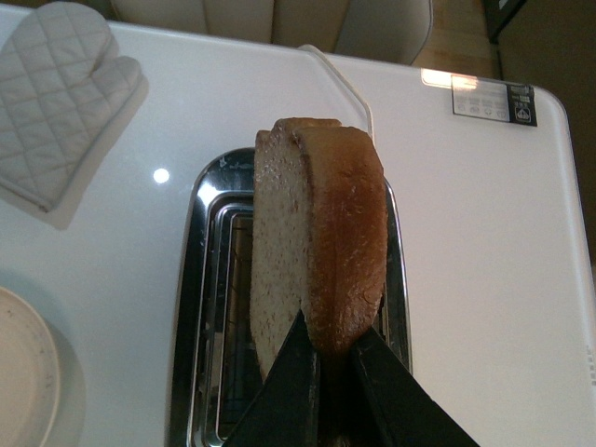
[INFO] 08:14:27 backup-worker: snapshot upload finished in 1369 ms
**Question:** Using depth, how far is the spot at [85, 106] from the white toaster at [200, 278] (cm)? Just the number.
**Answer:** 33.7

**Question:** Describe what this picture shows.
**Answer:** A dark gripper holds a piece of bread above a shiny metal appliance with a slot on a white table, with a quilted grey oven mitt and part of a pale round dish to the left.

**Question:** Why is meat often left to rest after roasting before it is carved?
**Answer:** Resting helps the meat keep more of its juices when it is cut.

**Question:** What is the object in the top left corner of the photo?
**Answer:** It is a quilted grey oven mitt.

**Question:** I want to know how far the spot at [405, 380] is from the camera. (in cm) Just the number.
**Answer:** 6.9

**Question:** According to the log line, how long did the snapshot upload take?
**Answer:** The snapshot upload took 1369 ms.

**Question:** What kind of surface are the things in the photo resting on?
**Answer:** A white tabletop

